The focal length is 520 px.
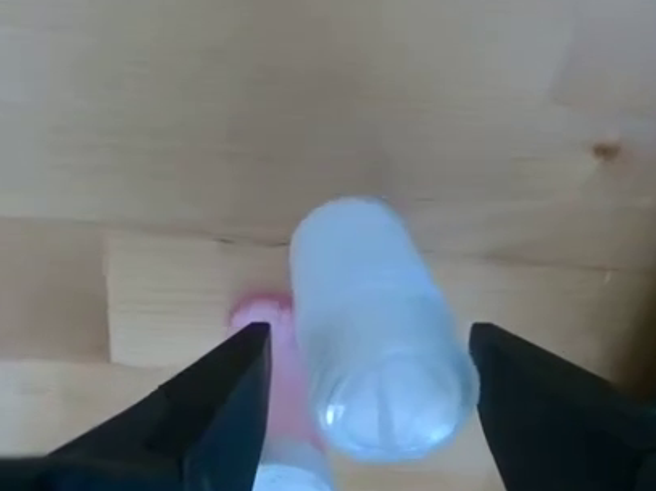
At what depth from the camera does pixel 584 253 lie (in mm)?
158

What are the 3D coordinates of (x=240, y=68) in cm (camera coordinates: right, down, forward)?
(-2.0, -4.2, 12.3)

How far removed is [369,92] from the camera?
129 mm

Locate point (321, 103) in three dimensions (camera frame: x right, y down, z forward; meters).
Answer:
(-0.002, -0.035, 0.129)

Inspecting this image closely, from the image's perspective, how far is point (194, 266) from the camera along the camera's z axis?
147 millimetres

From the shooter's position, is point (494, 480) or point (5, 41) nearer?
point (5, 41)

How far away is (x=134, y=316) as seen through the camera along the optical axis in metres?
0.15

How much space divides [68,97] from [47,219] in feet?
0.11

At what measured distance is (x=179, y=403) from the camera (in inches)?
2.66

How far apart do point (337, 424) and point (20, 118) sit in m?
0.10

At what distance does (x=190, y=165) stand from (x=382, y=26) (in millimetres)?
58

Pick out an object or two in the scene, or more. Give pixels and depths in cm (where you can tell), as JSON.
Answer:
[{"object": "pink bottle", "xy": [268, 451], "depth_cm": 9.6}, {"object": "whitish medicine bottle", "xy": [371, 345]}]

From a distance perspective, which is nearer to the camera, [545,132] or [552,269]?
[545,132]

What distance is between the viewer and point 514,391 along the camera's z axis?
3.49 inches

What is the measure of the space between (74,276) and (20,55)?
2.32 inches

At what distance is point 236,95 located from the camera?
0.13 metres

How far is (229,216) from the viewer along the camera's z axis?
141mm

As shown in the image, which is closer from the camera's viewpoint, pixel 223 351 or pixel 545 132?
pixel 223 351
